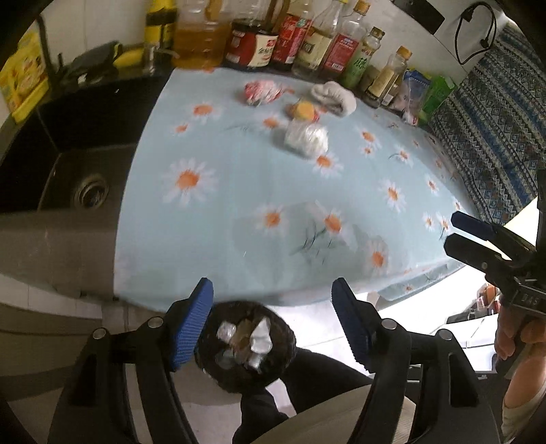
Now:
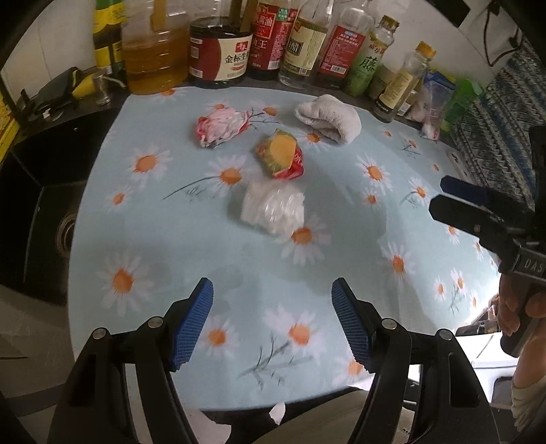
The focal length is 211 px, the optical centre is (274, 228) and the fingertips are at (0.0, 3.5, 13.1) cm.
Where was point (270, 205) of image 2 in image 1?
[307, 131]
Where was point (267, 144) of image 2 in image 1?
[295, 106]
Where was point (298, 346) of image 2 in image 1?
[333, 232]
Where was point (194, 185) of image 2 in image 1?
[245, 125]
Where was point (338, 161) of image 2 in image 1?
[341, 126]
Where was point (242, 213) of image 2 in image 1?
[286, 138]
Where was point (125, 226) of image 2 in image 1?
[189, 144]
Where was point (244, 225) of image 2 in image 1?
[286, 149]
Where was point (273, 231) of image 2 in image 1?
[308, 151]
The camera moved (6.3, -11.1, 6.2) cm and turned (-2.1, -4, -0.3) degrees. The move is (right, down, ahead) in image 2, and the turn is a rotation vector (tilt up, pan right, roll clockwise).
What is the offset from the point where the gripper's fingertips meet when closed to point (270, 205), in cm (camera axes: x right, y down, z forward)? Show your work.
Match in image 1: (307, 131)
Lens distortion: too large to triangulate
Depth by eye ≈ 17.3 cm
Right of the camera = (x - centre x) · depth / focal length = (270 - 274) · 17.3 / 211 = -0.3 cm
Down from the camera = (y - centre y) · depth / focal length = (205 - 228) · 17.3 / 211 = -1.9 cm
From the fingertips = (right, down, depth) - fingertips = (-0.3, -1.9, 17.3) - (0.0, 3.5, 13.1) = (-0.3, -5.4, 4.2) cm
Between the fingers? no
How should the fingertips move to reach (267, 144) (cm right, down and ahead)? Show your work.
Match in image 1: (295, 106)
Lens distortion: too large to triangulate
Depth by eye ≈ 22.6 cm
Right of the camera ≈ -0.8 cm
Down from the camera ≈ -9.5 cm
From the fingertips = (right, down, depth) - fingertips = (-0.8, -9.5, 22.6) - (0.0, 3.5, 13.1) = (-0.8, -13.0, 9.5) cm
Between the fingers? no
